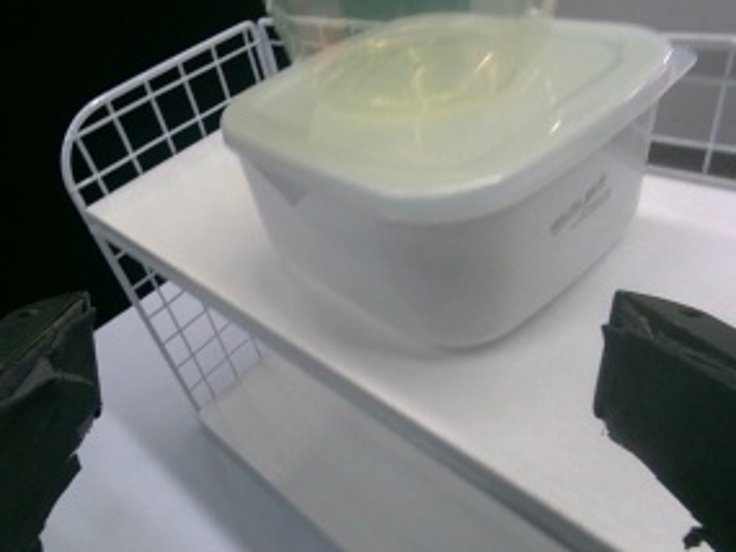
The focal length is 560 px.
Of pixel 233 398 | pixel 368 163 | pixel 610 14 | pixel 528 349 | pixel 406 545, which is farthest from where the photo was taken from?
pixel 610 14

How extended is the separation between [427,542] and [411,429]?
0.187 metres

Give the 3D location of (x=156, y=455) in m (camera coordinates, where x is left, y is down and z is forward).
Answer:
(0.162, 0.137, 0.411)

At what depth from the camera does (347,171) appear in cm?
15.6

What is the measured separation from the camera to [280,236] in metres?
0.216

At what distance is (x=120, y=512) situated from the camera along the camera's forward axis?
377mm

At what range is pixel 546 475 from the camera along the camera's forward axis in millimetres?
145

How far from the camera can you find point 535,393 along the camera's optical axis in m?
0.164

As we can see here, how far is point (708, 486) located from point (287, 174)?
5.23 inches

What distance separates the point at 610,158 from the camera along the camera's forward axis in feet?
0.591

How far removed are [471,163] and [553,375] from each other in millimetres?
66

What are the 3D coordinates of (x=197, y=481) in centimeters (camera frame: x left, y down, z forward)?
(12.2, 14.7, 38.8)

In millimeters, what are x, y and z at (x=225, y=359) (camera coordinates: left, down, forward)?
(122, 72, 469)

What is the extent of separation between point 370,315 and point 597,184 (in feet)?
0.271

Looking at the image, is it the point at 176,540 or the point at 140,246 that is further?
the point at 176,540

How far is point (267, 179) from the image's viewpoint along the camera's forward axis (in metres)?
0.194

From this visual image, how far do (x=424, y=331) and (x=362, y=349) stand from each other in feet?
0.072

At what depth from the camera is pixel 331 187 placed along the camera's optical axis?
0.160 m

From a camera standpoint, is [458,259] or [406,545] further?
[406,545]

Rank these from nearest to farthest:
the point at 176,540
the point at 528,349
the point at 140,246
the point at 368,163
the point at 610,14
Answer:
1. the point at 368,163
2. the point at 528,349
3. the point at 140,246
4. the point at 176,540
5. the point at 610,14

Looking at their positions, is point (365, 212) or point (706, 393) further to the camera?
point (365, 212)

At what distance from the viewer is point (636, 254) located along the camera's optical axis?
0.664 ft

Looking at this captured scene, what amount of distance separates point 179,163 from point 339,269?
0.178m
